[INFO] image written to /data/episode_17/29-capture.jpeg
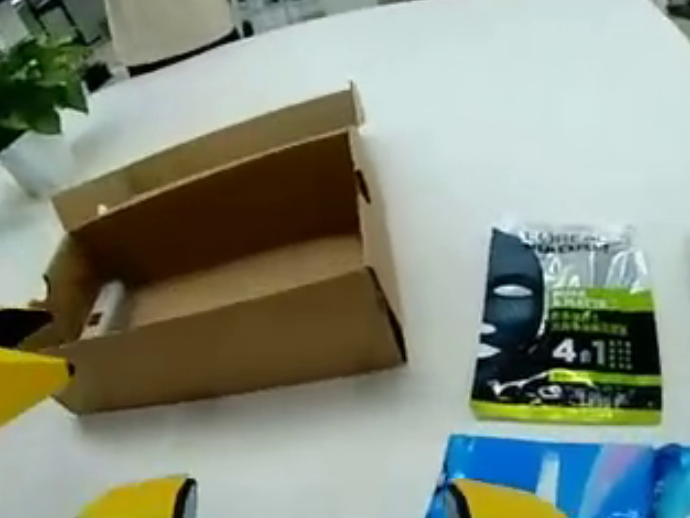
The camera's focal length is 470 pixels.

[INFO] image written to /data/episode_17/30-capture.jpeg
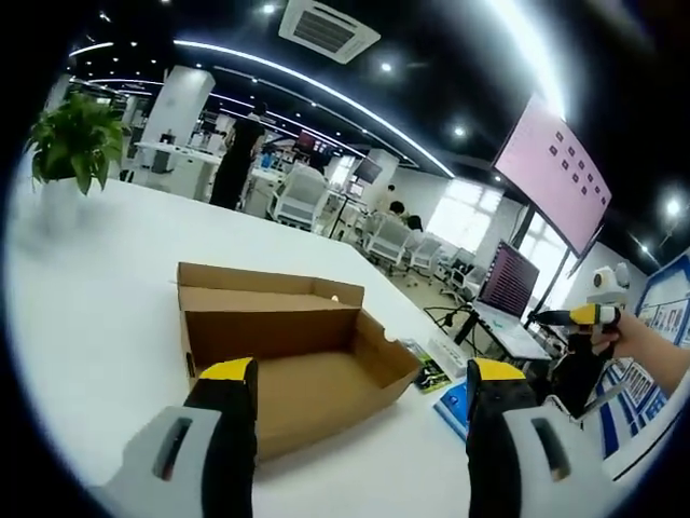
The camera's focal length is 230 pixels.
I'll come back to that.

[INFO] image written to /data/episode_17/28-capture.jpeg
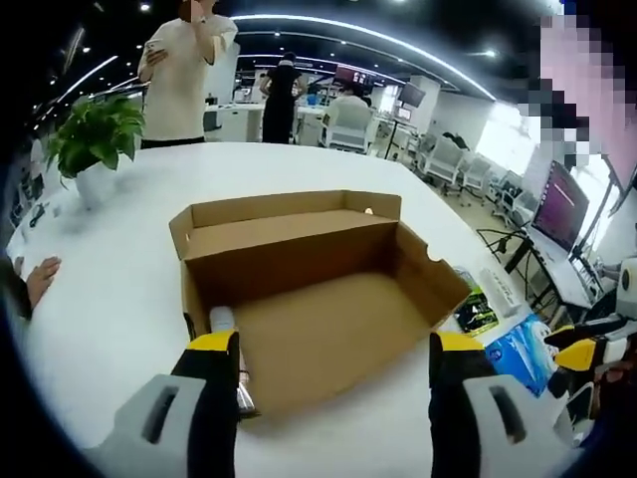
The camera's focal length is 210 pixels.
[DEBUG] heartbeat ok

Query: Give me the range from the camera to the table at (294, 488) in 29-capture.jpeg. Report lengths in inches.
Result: ~9.9in
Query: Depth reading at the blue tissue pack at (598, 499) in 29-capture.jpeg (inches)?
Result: ~5.9in
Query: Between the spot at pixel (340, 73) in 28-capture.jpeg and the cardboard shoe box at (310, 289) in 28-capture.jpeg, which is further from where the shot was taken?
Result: the spot at pixel (340, 73) in 28-capture.jpeg
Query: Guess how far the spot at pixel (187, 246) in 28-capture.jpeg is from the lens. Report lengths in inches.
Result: ~8.0in
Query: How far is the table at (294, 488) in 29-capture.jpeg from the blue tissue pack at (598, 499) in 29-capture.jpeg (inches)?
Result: ~6.8in
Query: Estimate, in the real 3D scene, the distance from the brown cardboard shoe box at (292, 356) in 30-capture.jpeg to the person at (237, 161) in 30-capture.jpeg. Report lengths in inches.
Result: ~101.5in
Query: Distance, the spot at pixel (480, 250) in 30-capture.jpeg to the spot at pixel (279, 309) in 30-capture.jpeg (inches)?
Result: ~197.5in
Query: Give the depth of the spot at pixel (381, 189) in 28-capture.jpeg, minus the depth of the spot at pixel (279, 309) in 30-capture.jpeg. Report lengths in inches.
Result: 13.1in
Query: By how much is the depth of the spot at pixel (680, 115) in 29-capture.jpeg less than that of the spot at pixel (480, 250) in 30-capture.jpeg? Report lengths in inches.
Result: 160.7in
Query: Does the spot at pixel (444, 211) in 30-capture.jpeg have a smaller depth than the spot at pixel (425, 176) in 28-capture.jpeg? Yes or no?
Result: no
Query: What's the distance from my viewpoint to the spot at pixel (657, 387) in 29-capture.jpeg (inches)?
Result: ~8.7in
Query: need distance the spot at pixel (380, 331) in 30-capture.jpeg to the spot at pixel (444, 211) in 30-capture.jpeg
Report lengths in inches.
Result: ~217.4in
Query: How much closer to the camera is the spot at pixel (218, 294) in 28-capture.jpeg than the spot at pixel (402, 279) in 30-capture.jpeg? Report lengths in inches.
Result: 148.6in
